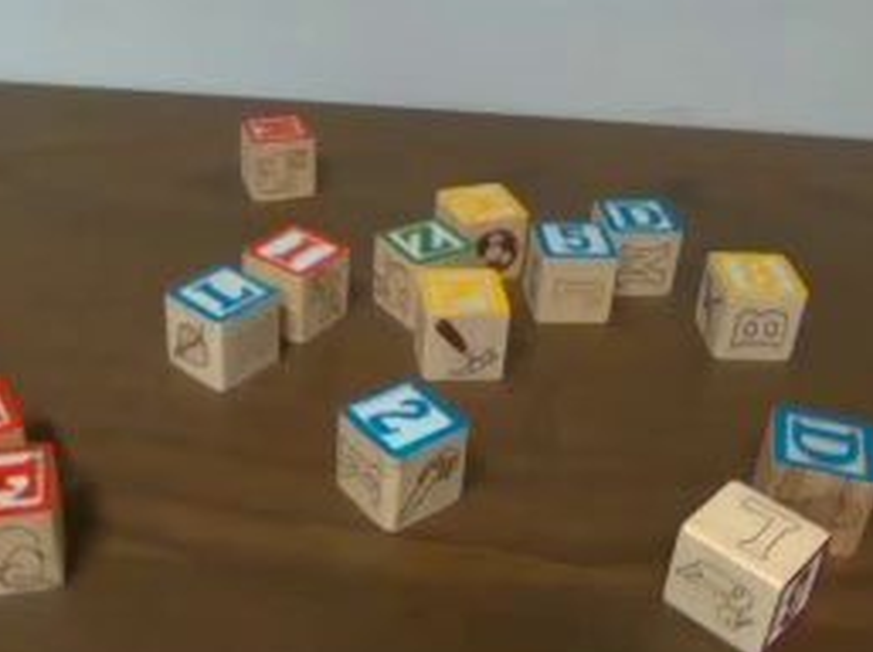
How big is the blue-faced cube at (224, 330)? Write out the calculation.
Physical size ≈ 4.5 cm
Opposite edges: (224, 266), (224, 388)
Apparent size = 388 − 266 = 122 px
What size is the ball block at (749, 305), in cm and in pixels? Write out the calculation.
Physical size ≈ 3.8 cm
Opposite edges: (698, 305), (803, 305)
Apparent size = 803 − 698 = 105 px
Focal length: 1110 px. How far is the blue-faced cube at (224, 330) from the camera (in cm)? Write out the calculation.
Depth = focal length × physical size ÷ apparent size = 1110 × 4.5 ÷ 122 = 40.9 cm
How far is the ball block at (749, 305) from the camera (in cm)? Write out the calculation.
Depth = focal length × physical size ÷ apparent size = 1110 × 3.8 ÷ 105 = 40.2 cm
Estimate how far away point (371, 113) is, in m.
0.615
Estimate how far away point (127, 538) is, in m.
0.334
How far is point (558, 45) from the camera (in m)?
0.593
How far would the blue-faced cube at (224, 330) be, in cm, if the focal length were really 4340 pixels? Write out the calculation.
Depth = focal length × physical size ÷ apparent size = 4340 × 4.5 ÷ 122 = 160.1 cm
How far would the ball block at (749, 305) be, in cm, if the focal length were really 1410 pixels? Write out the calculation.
Depth = focal length × physical size ÷ apparent size = 1410 × 3.8 ÷ 105 = 51.0 cm
